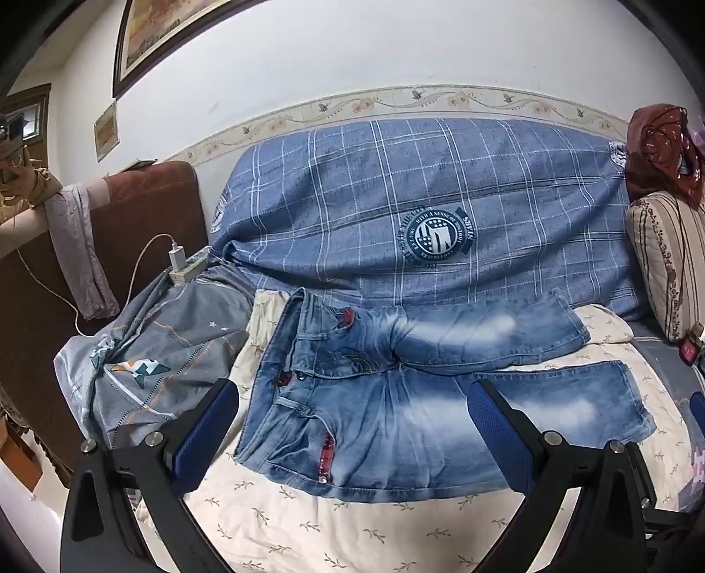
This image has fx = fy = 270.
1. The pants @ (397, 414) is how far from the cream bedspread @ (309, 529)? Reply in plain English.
approx 19.0 cm
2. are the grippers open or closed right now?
they're open
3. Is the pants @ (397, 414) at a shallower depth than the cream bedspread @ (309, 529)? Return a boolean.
false
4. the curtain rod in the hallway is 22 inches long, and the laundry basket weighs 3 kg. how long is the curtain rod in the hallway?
22 inches
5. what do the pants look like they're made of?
they look like they're made of blue denim.
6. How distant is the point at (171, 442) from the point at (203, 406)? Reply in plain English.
approx 2.2 cm
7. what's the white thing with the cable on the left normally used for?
charging devices
